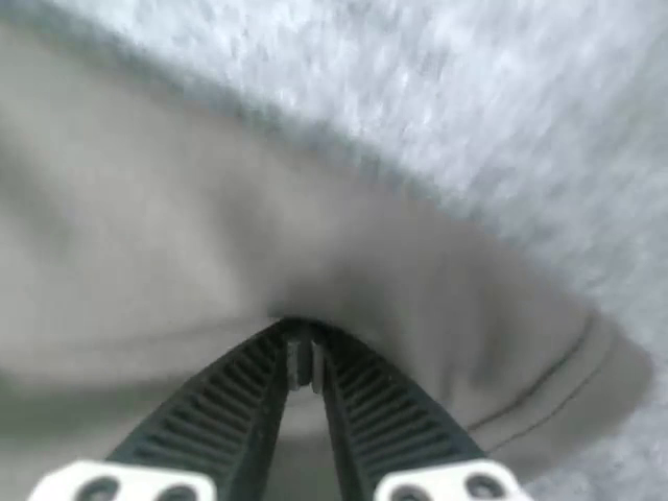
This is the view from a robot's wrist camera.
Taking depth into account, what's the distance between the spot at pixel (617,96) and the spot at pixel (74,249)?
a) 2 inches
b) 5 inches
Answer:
b
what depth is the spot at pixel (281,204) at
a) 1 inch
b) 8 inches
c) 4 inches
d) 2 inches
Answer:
c
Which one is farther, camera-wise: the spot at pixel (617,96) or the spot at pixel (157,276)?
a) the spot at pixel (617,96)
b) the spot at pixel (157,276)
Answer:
b
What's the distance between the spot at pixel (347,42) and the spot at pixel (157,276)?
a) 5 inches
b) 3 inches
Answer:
b
